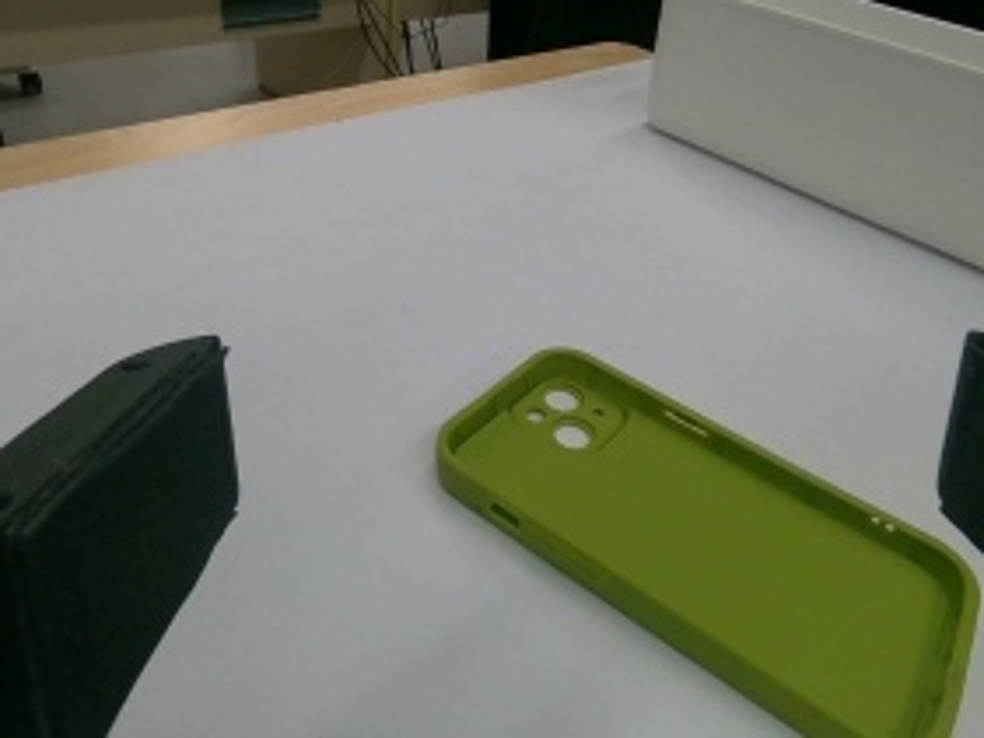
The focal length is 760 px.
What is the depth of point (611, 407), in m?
0.27
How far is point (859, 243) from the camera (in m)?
0.41
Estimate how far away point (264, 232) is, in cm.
34.6
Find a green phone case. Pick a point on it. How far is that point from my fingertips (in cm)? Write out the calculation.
Where the fingertips would meet: at (570, 368), depth ≈ 11.4 cm
Green phone case: at (775, 575), depth ≈ 21.9 cm
Ahead = object depth - fingertip depth = 21.9 - 11.4 = 10.5 cm
Right of the fingertips ≈ 6.9 cm
Down from the fingertips ≈ 6.7 cm
Total distance = √(ahead² + right² + down²) = √(10.5² + 6.9² + 6.7²) = 14.2 cm
